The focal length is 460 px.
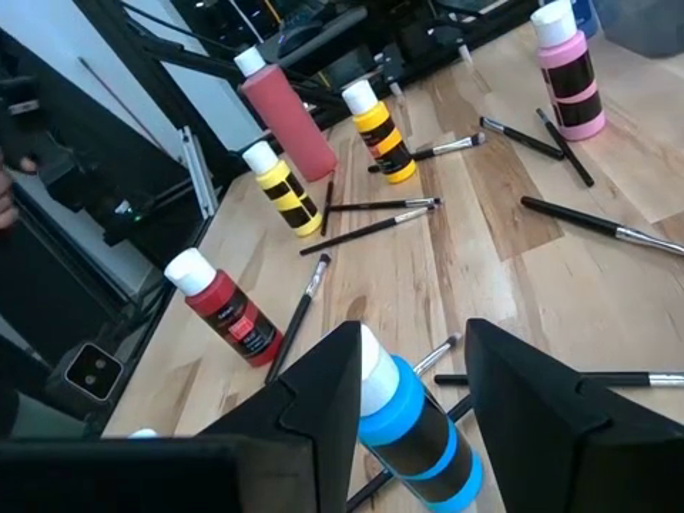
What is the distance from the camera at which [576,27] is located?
0.313m

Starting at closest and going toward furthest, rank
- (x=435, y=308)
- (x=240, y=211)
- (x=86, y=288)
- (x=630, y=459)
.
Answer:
(x=630, y=459) → (x=435, y=308) → (x=240, y=211) → (x=86, y=288)

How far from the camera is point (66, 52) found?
8.688 ft

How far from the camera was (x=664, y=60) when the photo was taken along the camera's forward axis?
371 millimetres

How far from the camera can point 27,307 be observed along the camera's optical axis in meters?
2.549

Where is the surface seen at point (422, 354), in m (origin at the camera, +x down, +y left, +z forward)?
(0.060, -0.050, 0.279)

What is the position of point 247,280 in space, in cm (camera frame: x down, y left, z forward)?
(2.4, 9.7, 48.5)

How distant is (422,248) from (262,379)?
15.7cm

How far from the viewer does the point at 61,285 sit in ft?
8.357

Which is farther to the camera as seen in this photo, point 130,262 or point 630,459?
point 130,262

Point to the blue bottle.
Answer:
(402, 419)

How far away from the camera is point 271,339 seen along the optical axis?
13.88 inches

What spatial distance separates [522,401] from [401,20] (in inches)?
26.06

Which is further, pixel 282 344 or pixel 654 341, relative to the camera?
pixel 282 344

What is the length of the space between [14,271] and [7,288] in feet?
0.360

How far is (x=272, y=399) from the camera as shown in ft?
0.220

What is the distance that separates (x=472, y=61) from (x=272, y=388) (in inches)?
25.22

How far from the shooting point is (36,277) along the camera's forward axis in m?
2.502
